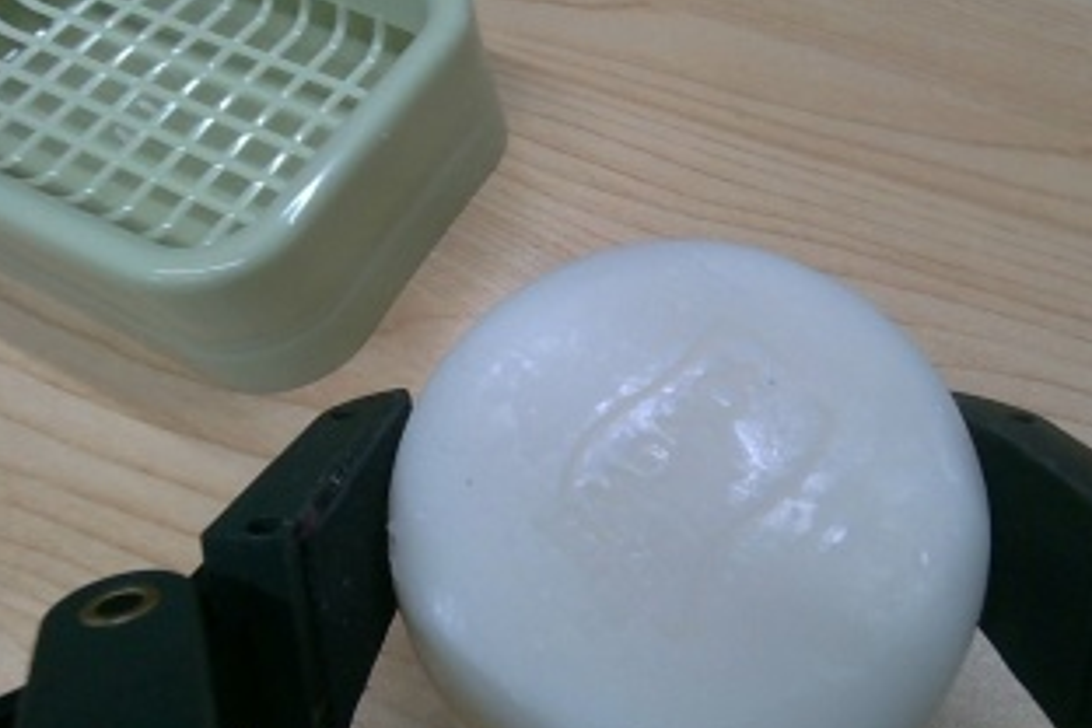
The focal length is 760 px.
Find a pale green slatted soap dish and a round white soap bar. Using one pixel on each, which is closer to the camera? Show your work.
Pale green slatted soap dish: at (208, 159), depth ≈ 14.6 cm
Round white soap bar: at (694, 526), depth ≈ 7.1 cm
Comparison: 7.1 < 14.6
Answer: round white soap bar
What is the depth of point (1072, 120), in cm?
16.3
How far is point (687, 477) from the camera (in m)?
0.073
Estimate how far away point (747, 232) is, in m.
0.153
